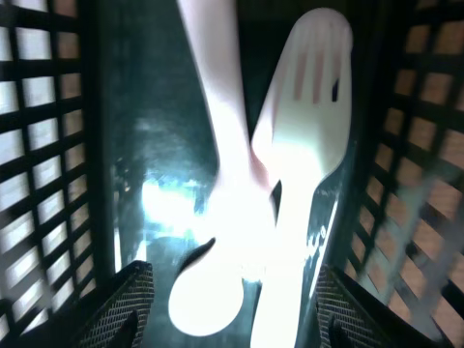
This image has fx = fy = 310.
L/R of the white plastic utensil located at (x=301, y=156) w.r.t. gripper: right
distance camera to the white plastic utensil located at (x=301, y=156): 0.11m
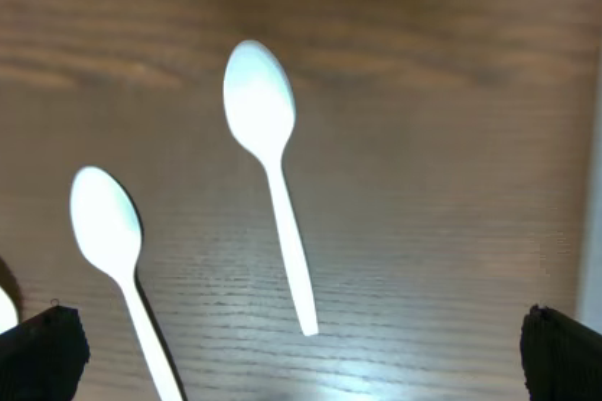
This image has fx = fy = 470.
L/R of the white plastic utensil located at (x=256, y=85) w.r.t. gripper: left
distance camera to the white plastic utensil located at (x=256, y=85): 0.26m
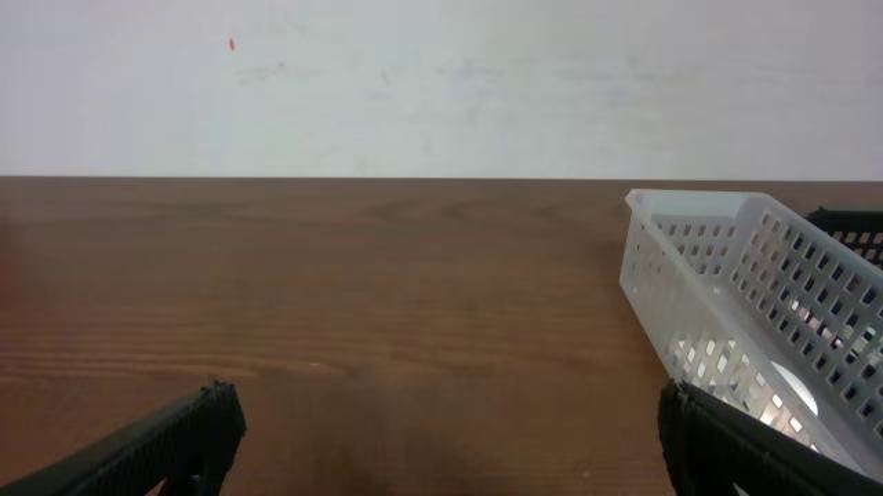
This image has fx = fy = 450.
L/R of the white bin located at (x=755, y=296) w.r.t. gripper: right
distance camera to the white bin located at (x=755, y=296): 0.38m
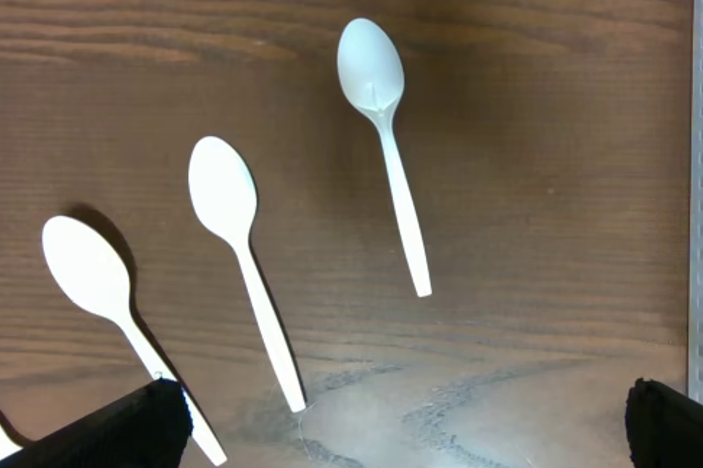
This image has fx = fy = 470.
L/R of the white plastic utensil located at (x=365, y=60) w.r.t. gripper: left
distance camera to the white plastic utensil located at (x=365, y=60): 0.28m
